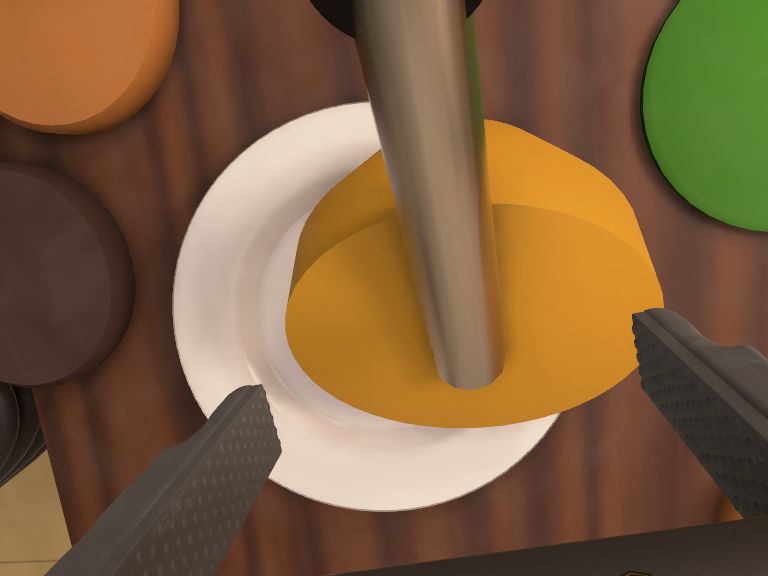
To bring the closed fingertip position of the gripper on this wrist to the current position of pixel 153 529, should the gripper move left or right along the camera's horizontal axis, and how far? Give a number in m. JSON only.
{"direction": "left", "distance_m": 0.064}

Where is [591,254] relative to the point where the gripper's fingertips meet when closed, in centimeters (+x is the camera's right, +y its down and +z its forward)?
(6.1, -4.2, 4.9)

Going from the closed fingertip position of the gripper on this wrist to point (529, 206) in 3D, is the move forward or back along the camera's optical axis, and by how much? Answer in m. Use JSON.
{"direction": "forward", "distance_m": 0.035}

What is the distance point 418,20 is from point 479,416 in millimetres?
229

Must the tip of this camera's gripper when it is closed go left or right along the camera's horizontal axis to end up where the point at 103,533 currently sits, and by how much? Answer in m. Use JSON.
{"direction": "left", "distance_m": 0.074}

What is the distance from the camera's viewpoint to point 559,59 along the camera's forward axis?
0.357m

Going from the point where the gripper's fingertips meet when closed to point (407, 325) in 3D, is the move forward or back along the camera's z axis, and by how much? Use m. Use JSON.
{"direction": "forward", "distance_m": 0.074}

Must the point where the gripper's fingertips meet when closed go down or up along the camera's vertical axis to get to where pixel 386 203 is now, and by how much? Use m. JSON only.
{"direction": "up", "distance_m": 0.062}

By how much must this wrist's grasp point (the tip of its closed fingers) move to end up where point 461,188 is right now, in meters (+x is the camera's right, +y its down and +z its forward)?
(0.004, -0.059, -0.002)

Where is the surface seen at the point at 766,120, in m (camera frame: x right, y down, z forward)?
(0.214, -0.094, 0.338)

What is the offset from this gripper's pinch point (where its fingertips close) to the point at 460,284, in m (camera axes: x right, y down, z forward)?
(0.008, -0.031, 0.029)

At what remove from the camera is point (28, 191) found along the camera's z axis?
1.312 ft

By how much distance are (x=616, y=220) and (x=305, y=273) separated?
125 mm

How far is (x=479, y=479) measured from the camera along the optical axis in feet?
1.284

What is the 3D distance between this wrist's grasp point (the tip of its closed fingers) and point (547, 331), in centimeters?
9.0

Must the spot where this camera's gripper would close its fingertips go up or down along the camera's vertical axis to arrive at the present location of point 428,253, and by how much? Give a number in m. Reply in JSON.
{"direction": "up", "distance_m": 0.041}

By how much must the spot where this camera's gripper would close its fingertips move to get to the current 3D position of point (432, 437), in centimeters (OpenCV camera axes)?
(1.3, 6.8, 21.2)

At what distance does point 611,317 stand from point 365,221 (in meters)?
0.113

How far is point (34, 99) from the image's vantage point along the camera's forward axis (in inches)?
15.22

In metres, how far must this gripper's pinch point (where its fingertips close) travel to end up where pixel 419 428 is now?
0.225
